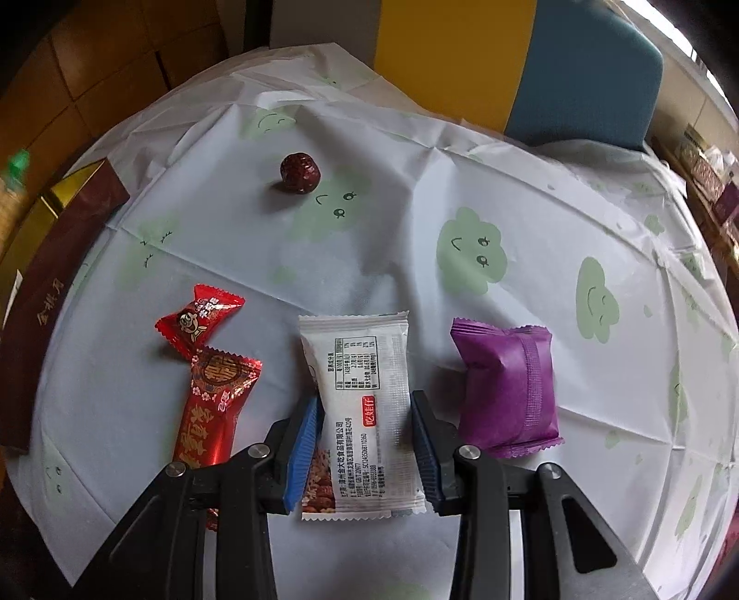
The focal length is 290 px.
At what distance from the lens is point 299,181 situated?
0.522 ft

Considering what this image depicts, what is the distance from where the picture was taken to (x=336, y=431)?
0.108 metres

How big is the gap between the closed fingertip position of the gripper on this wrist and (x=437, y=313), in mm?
56

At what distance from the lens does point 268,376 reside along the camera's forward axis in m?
0.125

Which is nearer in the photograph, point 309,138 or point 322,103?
point 309,138

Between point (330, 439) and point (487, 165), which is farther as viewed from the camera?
point (487, 165)

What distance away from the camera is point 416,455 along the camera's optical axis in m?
0.099

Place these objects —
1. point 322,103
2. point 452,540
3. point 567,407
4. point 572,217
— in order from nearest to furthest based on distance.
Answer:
point 452,540 < point 567,407 < point 572,217 < point 322,103

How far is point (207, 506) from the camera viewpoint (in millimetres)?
61

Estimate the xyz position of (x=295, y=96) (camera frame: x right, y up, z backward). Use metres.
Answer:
(-0.082, 0.277, -0.261)

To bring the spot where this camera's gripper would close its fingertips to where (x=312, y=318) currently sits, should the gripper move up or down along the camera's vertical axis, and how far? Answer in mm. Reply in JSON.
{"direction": "up", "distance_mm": 38}

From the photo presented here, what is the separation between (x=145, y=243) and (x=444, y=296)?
0.658 feet

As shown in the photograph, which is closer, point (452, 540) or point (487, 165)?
point (452, 540)

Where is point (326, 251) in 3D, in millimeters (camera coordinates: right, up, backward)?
(-20, 39, -152)

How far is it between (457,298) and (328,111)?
213 millimetres

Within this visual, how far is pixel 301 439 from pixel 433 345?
75mm

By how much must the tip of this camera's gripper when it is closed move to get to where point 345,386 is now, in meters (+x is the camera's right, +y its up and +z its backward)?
(-0.008, 0.010, 0.014)

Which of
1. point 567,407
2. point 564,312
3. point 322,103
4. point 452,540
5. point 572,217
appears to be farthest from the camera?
point 322,103

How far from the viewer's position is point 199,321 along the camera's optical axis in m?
0.121

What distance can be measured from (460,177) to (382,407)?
0.169 m

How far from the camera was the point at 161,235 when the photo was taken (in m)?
0.157

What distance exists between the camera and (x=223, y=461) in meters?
0.100

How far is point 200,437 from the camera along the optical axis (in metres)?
0.097

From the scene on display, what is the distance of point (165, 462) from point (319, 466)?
8.2 cm

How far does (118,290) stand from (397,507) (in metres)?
0.208

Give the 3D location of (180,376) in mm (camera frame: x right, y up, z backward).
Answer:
(-94, -28, -123)

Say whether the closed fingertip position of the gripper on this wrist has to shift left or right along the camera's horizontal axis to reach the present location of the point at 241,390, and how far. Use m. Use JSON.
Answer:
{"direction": "left", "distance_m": 0.053}
